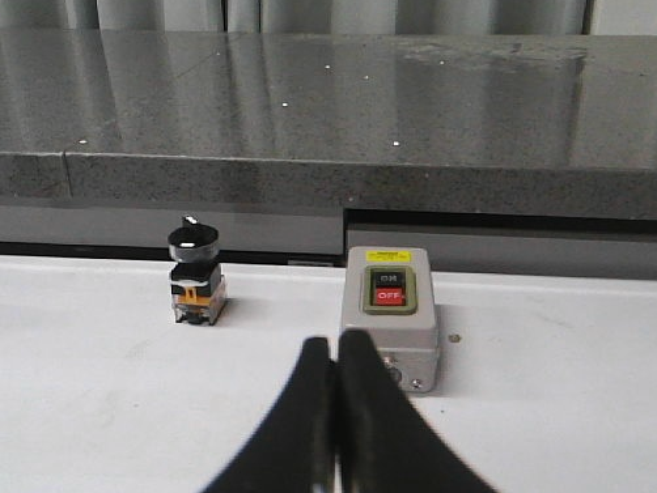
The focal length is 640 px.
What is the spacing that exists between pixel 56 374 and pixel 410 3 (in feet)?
2.800

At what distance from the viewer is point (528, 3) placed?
3.367 feet

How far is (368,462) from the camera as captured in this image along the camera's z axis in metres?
0.076

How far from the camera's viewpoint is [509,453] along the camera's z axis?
358mm

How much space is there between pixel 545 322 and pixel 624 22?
2.385 feet

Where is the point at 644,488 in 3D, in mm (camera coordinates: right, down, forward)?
(160, 122, 337)

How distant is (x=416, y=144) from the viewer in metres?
0.526

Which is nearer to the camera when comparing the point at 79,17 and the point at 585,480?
the point at 585,480

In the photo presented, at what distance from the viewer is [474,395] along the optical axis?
399 millimetres

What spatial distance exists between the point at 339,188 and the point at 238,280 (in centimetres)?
11.0

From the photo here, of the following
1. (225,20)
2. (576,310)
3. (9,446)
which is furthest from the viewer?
(225,20)

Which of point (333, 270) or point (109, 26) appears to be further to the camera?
point (109, 26)

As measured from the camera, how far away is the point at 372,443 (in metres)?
0.079

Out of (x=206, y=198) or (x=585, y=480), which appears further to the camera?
(x=206, y=198)

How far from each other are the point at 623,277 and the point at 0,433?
0.452 metres

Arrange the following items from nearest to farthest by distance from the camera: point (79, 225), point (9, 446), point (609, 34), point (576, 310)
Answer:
1. point (9, 446)
2. point (576, 310)
3. point (79, 225)
4. point (609, 34)

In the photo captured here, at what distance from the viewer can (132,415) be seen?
1.265 ft

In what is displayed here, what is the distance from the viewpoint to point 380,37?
1.007 metres

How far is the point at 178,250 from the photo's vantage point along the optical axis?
0.437m

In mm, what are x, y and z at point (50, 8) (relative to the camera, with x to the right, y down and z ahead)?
(-482, -413, 1106)

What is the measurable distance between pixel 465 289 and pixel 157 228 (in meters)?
0.258

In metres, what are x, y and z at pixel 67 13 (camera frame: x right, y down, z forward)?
(-0.447, -0.399, 1.090)
